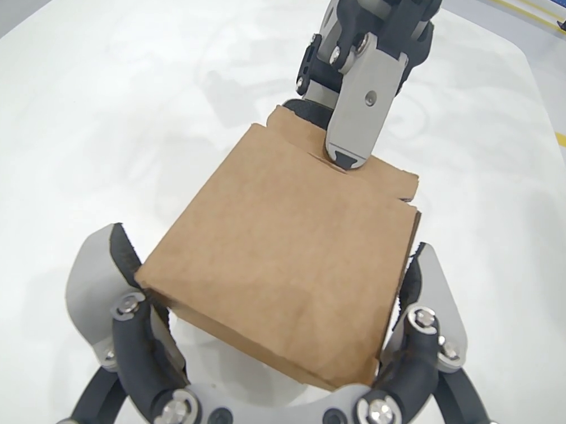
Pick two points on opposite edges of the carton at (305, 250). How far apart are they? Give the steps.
Actual size ≈ 8.1 cm
Opposite edges: (198, 193), (394, 298)
Size in the image = sqrt((394 - 198)^2 + (298 - 193)^2) = 222 px
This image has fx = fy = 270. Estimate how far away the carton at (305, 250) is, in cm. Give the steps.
Distance = focal length * actual size / size in the image = 270 * 8.1 / 222 = 9.9 cm
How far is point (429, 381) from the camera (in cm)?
6.7
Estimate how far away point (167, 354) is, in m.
0.078
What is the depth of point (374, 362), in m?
0.084
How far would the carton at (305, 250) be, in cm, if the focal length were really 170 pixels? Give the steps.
Distance = focal length * actual size / size in the image = 170 * 8.1 / 222 = 6.2 cm
